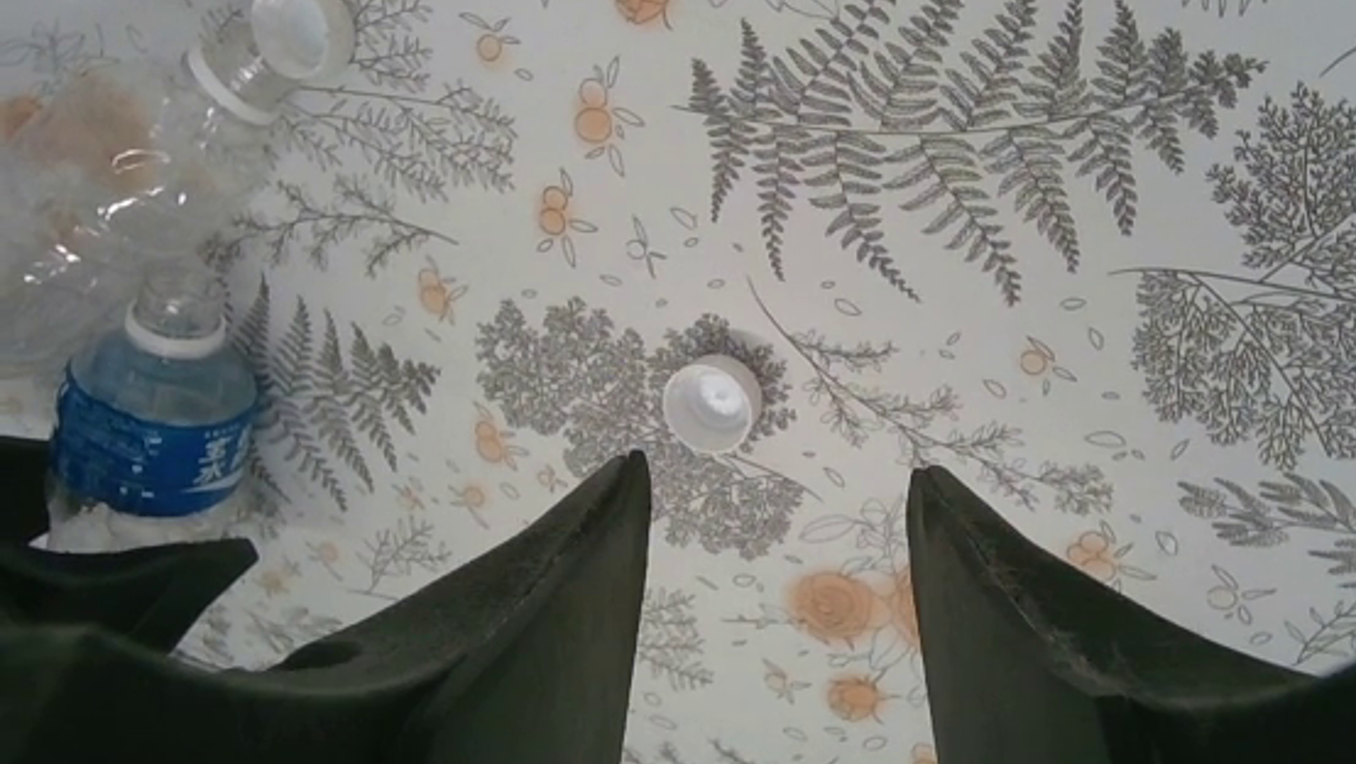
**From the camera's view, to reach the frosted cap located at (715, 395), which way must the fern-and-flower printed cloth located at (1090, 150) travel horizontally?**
left

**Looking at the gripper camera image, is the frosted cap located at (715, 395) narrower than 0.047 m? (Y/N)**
Y

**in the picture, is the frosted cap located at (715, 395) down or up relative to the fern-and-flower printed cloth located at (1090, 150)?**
down

